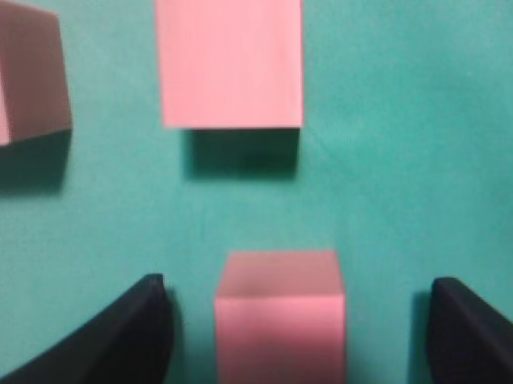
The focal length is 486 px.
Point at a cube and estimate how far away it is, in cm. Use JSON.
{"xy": [279, 325], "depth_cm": 10.5}
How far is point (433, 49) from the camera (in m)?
0.122
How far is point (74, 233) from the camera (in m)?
0.129
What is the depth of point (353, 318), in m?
0.134
